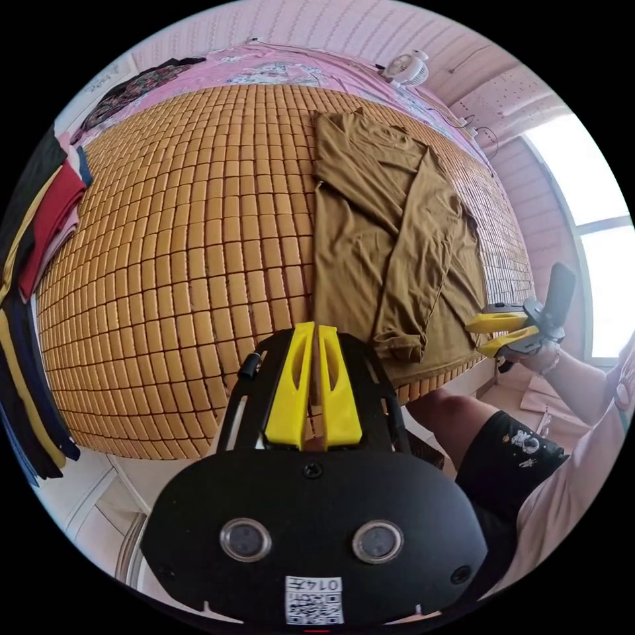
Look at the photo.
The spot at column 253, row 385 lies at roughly 77 millimeters from the camera.
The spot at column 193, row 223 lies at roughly 178 millimeters from the camera.
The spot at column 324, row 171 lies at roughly 228 millimeters from the camera.
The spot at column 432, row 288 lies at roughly 268 millimeters from the camera.
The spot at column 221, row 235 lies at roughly 190 millimeters from the camera.
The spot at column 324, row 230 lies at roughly 227 millimeters from the camera.
